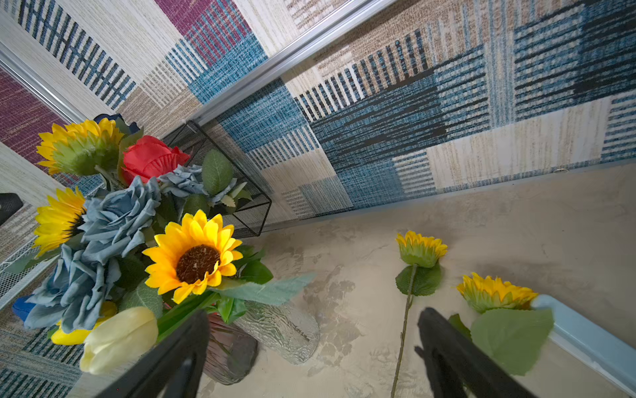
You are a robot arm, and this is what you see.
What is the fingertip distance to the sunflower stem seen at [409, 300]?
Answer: 13.7 inches
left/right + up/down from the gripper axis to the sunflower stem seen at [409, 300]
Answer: 6.3 inches right and 9.1 inches down
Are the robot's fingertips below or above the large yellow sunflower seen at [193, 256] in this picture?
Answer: below
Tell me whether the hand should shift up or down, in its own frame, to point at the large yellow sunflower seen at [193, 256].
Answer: down
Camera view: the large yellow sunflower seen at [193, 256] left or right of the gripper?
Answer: left
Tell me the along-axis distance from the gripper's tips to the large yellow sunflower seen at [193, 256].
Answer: 3.7 inches
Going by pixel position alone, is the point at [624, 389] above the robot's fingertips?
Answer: no
